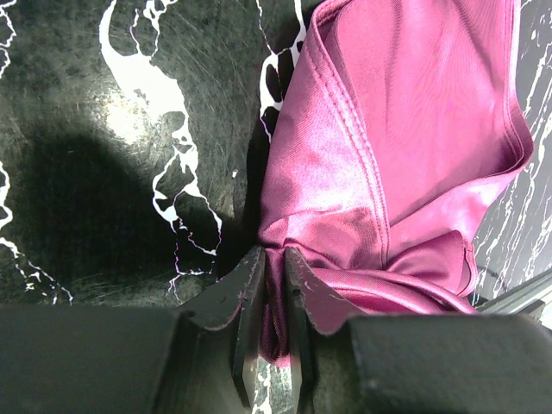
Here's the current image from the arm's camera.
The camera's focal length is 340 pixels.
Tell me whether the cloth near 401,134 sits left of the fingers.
No.
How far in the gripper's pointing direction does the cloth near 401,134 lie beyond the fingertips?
7.2 cm.
